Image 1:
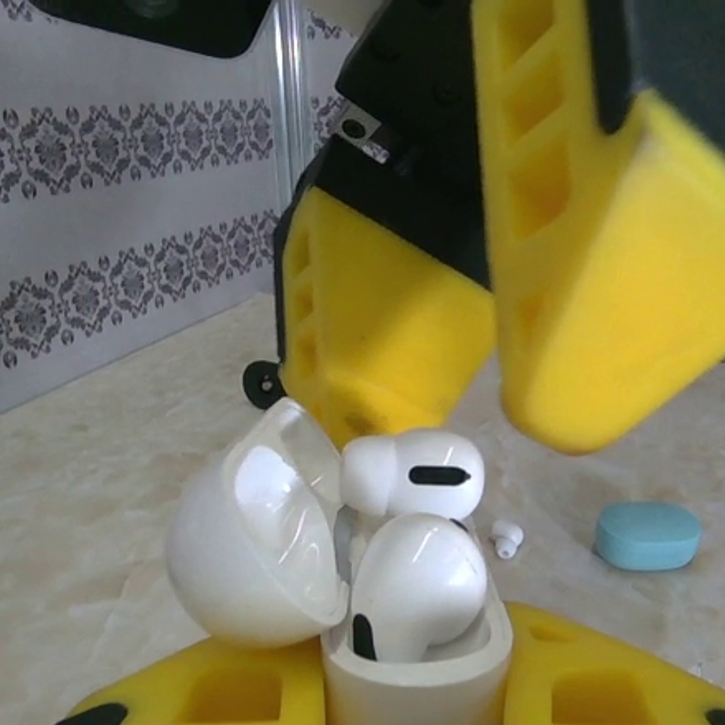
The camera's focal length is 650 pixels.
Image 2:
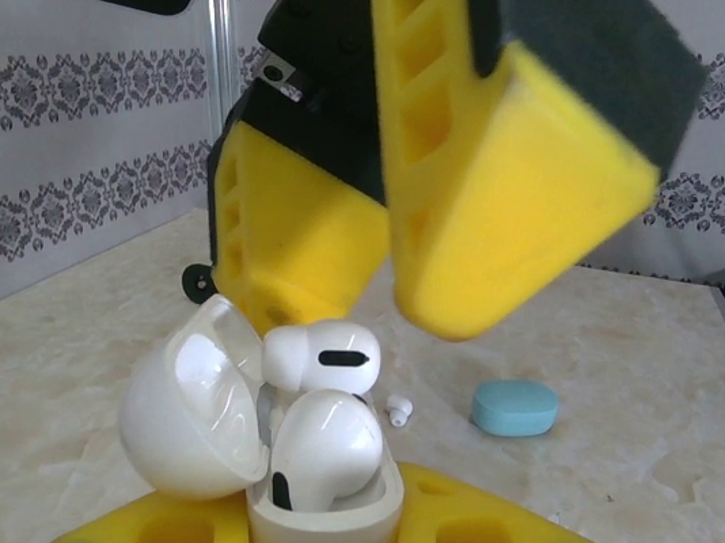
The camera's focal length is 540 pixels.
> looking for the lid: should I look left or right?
left
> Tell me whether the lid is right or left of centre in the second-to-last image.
left
